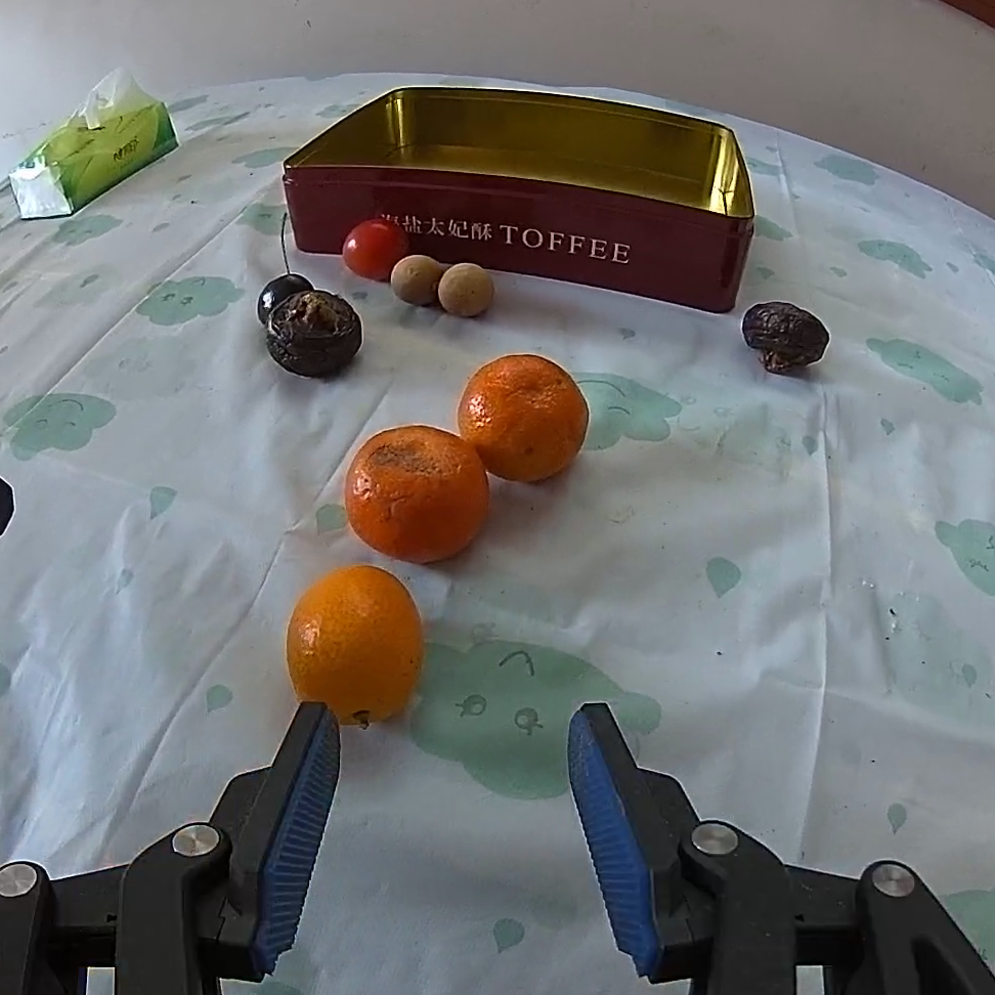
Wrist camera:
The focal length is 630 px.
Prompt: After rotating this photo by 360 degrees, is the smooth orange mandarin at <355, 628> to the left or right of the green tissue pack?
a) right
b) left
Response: a)

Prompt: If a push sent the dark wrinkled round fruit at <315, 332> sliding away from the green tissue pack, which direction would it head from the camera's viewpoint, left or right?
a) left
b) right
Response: b)

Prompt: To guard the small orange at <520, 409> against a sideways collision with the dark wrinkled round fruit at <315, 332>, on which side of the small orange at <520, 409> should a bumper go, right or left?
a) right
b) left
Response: b)

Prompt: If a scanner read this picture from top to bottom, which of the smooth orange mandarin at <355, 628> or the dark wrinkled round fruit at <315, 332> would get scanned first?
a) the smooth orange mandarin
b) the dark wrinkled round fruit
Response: b)

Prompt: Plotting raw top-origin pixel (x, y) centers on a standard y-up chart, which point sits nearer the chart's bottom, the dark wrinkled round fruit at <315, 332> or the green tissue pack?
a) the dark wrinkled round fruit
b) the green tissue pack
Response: b)

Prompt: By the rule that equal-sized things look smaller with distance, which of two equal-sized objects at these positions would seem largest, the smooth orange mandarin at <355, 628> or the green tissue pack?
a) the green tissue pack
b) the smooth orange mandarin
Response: b)

